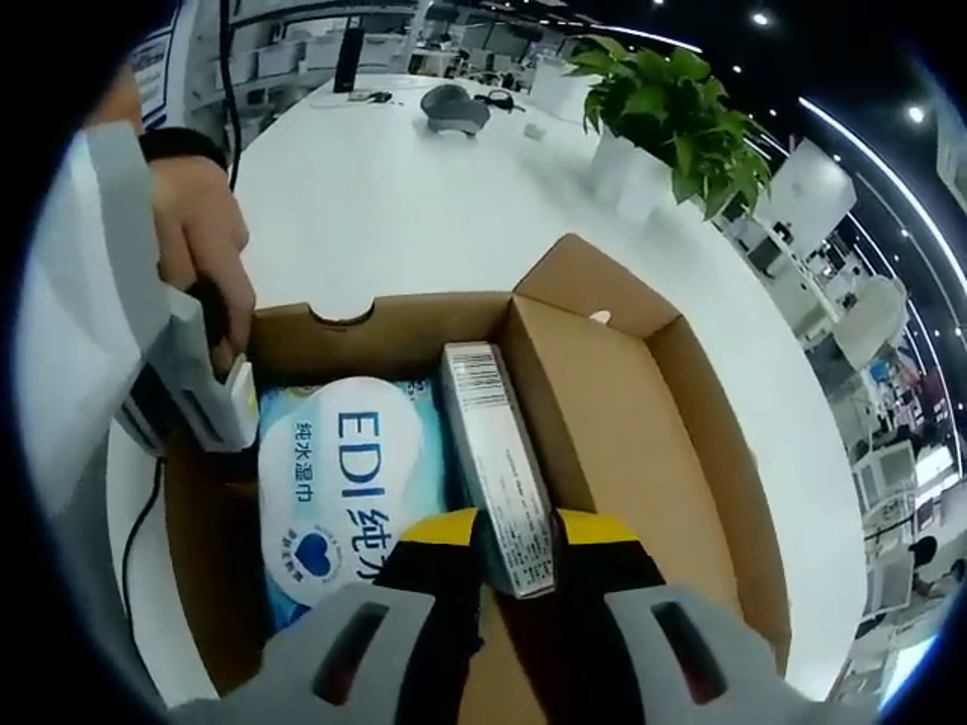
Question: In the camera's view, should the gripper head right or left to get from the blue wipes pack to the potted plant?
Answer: right

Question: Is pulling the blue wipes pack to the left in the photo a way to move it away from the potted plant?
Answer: yes

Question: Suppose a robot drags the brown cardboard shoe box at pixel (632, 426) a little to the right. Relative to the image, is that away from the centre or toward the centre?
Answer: away from the centre

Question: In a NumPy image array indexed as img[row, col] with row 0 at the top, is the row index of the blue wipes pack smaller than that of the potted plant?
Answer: no

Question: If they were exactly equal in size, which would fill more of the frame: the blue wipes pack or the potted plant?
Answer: the blue wipes pack

